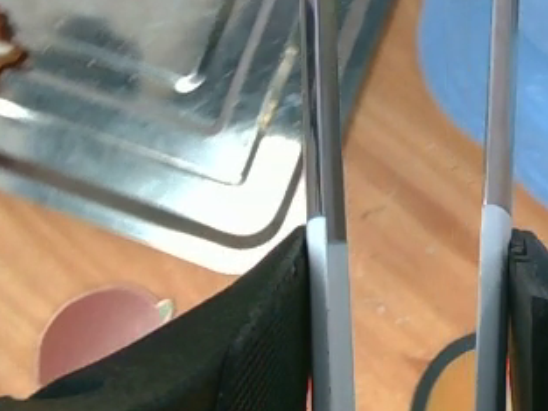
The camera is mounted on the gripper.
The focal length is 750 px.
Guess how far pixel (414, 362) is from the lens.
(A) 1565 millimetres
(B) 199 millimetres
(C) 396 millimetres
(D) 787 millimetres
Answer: C
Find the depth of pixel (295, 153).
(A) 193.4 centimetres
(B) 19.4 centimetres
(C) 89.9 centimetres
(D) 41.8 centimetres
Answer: D
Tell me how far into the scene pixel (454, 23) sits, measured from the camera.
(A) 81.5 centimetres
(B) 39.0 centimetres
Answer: B
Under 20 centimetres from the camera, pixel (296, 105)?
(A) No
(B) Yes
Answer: A
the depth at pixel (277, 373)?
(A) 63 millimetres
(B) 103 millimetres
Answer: B
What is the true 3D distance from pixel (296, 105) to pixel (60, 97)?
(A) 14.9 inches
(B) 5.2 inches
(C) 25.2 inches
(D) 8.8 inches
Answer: B
